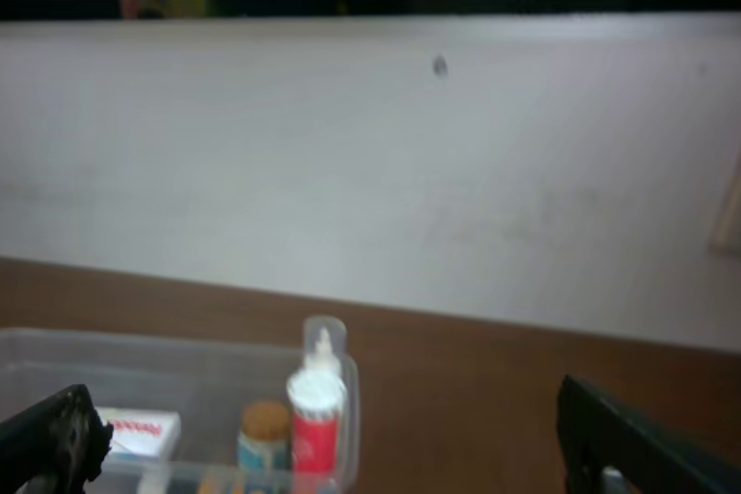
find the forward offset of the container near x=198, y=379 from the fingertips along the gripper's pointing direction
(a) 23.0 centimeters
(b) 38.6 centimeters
(a) 23.0 centimeters
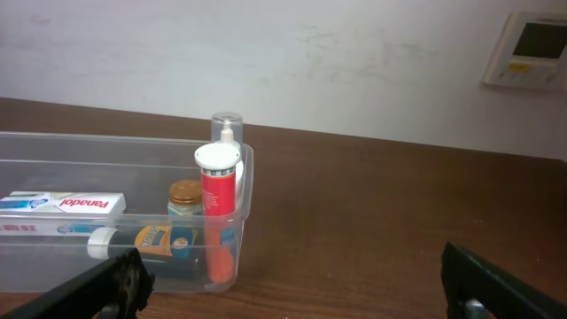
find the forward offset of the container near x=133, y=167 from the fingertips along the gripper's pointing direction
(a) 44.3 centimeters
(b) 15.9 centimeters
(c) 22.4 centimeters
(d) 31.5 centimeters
(c) 22.4 centimeters
